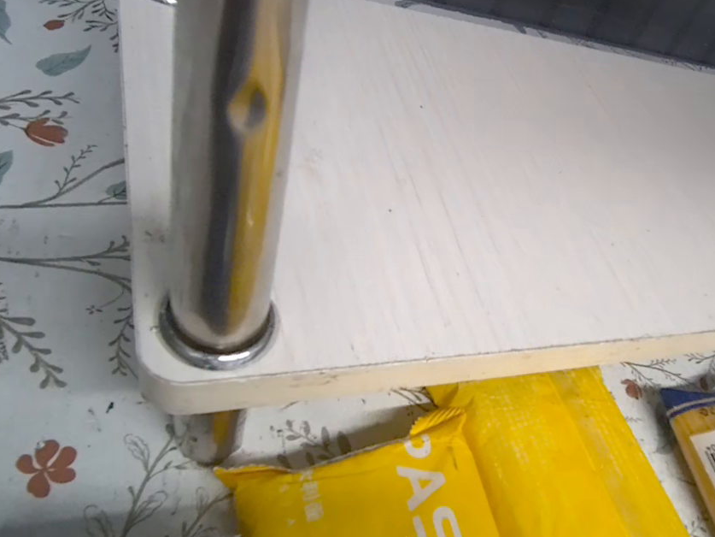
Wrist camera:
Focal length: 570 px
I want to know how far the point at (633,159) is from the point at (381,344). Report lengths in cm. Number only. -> 18.5
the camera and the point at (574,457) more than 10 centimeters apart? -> Yes
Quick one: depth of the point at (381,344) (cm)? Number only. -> 17.3
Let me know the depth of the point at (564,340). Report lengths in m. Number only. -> 0.192
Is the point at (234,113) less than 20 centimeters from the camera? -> Yes
